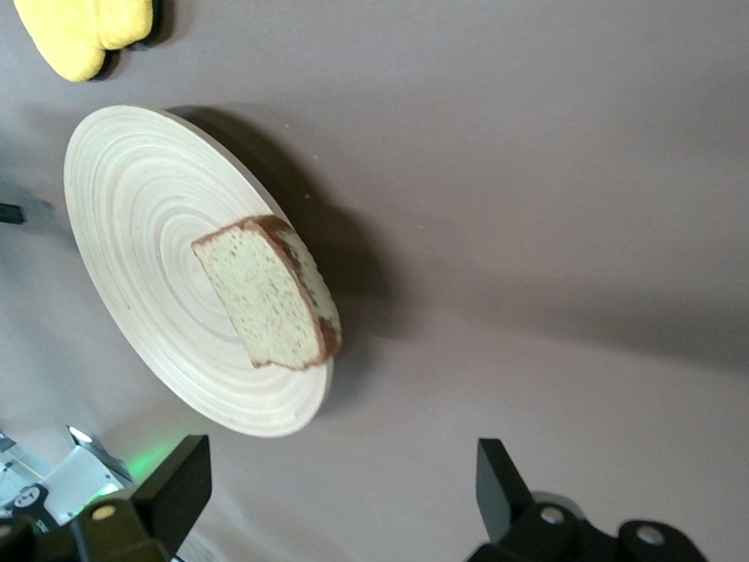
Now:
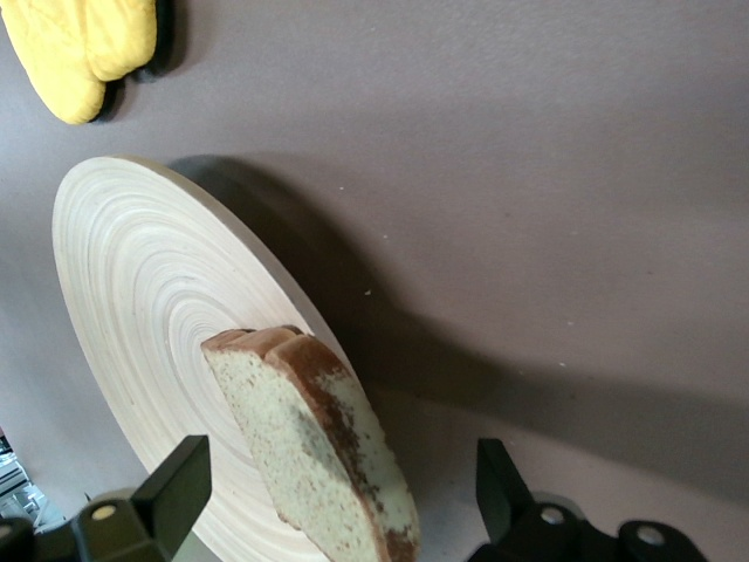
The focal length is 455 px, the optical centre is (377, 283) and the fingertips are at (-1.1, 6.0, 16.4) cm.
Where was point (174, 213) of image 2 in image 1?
[172, 146]
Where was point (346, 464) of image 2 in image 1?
[295, 278]
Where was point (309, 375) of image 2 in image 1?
[271, 230]
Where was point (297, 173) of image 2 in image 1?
[256, 117]
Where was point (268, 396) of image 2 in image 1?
[245, 256]
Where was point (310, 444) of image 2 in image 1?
[273, 277]
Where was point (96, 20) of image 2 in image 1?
[108, 7]
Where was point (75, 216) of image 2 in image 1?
[85, 154]
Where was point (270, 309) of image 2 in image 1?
[242, 208]
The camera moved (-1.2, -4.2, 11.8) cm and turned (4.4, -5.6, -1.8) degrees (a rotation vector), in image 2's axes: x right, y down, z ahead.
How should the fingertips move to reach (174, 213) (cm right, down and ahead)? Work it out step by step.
Match in image 1: (172, 146)
Lens distortion: small
Corrected for the turn = (172, 146) rotated by (-4.4, 5.6, 1.8) degrees = (230, 182)
Disparity in x = 230 - 174 = 56 px
Pixels from centre = 230 - 377 = -147 px
Depth = (focal length * move right - pixels from centre * move ahead) / disparity = (455 * (-1.2) - (-147) * 11.8) / 56 = (-546 - (-1734.6)) / 56 = 1188.6 / 56 = 21.2 cm
Right of the camera = (x - centre x) * depth / focal length = (174 - 377) * 21.2 / 455 = -9.5 cm
Down from the camera = (y - centre y) * depth / focal length = (213 - 283) * 21.2 / 455 = -3.3 cm
Offset = (right, down, depth) - fingertips = (-9.5, -3.3, 21.2) - (-1.1, 6.0, 16.4) = (-8.4, -9.3, 4.8) cm
Between the fingers? no
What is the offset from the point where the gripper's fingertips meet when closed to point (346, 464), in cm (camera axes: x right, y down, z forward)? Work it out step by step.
Match in image 1: (295, 278)
Lens distortion: small
Corrected for the turn = (295, 278) rotated by (-4.4, 5.6, 1.8) degrees = (340, 311)
Disparity in y = 311 - 464 = -153 px
Pixels from centre = 311 - 283 = 28 px
Depth = (focal length * move down - pixels from centre * move ahead) / disparity = (455 * (-4.2) - 28 * 11.8) / (-153) = (-1911 - 330.4) / (-153) = -2241.4 / (-153) = 14.6 cm
Right of the camera = (x - centre x) * depth / focal length = (346 - 377) * 14.6 / 455 = -1.0 cm
Down from the camera = (y - centre y) * depth / focal length = (464 - 283) * 14.6 / 455 = 5.8 cm
Offset = (right, down, depth) - fingertips = (-1.0, 5.8, 14.6) - (-1.1, 6.0, 16.4) = (0.1, -0.2, -1.8) cm
Between the fingers? yes
